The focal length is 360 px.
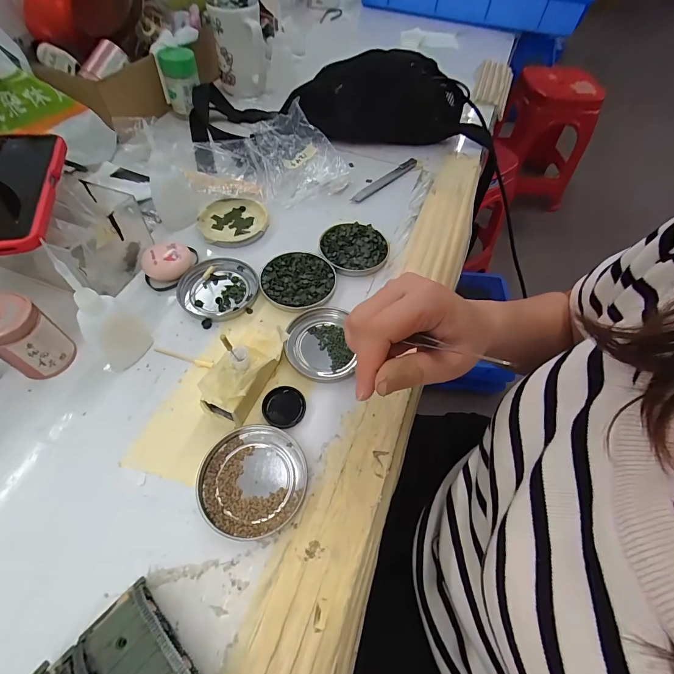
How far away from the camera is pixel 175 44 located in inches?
20.80

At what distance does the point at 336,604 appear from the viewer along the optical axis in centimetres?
23.3

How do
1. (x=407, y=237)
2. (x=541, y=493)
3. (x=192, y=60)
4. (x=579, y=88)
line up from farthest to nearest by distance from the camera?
(x=579, y=88) → (x=192, y=60) → (x=407, y=237) → (x=541, y=493)

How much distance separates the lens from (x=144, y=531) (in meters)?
0.252

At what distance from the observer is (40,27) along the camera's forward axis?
0.507 m

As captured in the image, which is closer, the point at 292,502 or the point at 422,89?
the point at 292,502

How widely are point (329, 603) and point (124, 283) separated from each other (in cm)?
34.4

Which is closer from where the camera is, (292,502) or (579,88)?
(292,502)

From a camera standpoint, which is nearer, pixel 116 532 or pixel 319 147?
pixel 116 532

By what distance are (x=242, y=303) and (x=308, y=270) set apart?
0.256 ft

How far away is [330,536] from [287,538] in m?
0.030

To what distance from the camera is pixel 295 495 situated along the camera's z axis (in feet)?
0.879

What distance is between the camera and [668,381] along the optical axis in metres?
0.173

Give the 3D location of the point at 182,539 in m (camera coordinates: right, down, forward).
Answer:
(-0.109, 0.142, 0.250)

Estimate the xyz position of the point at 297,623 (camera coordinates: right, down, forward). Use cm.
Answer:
(-2.5, 18.1, 22.5)

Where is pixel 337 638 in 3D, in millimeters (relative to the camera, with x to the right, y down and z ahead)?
(1, 189, 223)

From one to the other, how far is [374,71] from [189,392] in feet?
1.553

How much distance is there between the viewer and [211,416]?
0.297 meters

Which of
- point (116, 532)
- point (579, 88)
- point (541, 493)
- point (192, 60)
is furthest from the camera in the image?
point (579, 88)

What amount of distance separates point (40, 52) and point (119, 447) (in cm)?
59.2

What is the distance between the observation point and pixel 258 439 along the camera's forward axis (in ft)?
0.951

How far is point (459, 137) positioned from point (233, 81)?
0.386m

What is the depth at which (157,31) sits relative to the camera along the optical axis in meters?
0.512
